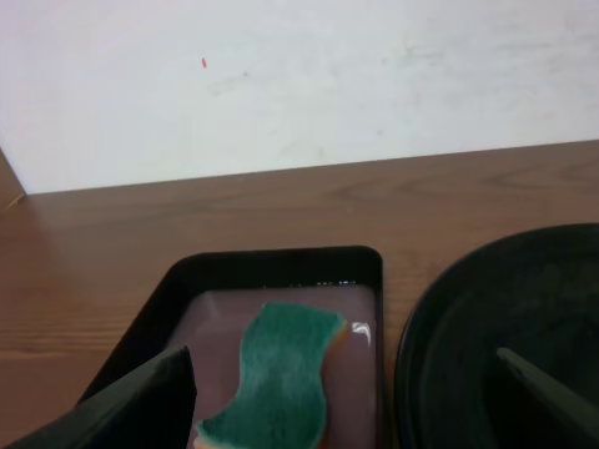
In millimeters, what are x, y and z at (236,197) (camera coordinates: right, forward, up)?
(-86, 576, 37)

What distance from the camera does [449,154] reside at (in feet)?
1.911

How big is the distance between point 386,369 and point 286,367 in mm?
73

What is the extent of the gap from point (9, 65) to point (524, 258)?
2.319ft

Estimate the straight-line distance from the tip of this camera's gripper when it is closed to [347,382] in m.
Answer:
0.203

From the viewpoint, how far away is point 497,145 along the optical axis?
1.859ft

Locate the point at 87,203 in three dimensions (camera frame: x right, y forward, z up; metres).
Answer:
(-0.316, 0.641, 0.031)

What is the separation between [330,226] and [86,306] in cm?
26.1

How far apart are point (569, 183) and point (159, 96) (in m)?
0.559

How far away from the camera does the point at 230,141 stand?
0.620 metres

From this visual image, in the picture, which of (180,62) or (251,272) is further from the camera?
(180,62)

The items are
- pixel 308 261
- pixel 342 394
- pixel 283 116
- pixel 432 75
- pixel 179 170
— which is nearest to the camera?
pixel 342 394

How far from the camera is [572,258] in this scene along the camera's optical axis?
331 mm

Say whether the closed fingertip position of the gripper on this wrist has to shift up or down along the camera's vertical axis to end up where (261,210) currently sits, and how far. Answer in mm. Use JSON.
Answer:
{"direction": "up", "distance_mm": 52}

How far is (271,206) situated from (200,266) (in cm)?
17.1

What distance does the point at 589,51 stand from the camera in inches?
19.32

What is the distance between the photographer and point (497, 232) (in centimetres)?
39.9

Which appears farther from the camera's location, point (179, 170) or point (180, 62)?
point (179, 170)

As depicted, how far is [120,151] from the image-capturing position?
653mm

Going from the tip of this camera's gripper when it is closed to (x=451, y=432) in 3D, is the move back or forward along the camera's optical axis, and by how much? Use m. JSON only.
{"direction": "forward", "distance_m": 0.138}

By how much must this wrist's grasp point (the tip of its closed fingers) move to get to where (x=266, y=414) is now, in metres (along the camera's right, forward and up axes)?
(-0.028, 0.148, -0.079)

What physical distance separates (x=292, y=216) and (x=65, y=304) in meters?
0.254

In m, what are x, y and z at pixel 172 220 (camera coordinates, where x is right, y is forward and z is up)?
(-0.164, 0.549, 0.006)

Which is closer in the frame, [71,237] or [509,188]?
[509,188]

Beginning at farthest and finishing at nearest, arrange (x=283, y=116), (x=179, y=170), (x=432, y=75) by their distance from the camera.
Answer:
(x=179, y=170) → (x=283, y=116) → (x=432, y=75)

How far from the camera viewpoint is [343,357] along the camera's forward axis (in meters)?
0.300

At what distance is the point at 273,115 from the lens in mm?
590
